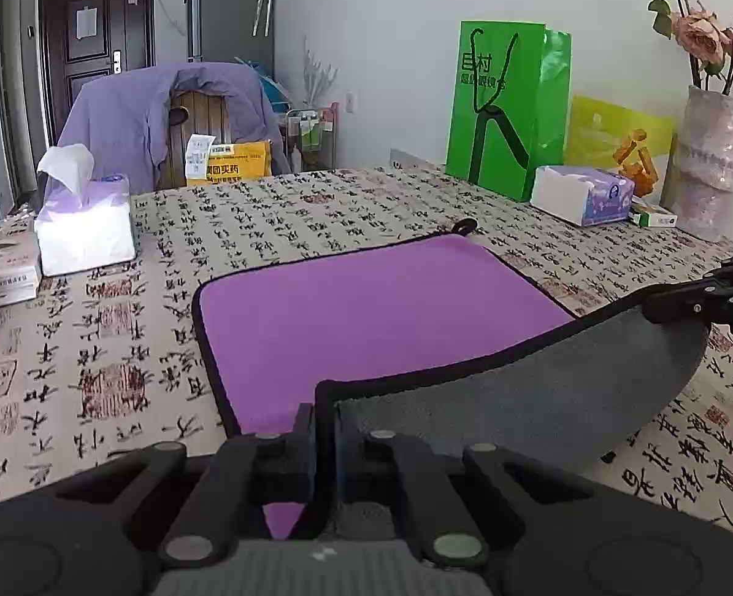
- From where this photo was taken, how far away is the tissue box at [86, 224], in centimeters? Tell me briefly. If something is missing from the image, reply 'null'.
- Relative to the camera, the tissue box at [86, 224] sits at a depth of 37.8 cm.
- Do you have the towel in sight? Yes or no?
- Yes.
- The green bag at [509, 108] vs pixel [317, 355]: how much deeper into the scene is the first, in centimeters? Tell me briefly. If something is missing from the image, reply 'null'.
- The green bag at [509, 108] is more remote from the camera than pixel [317, 355] by 32.6 cm.
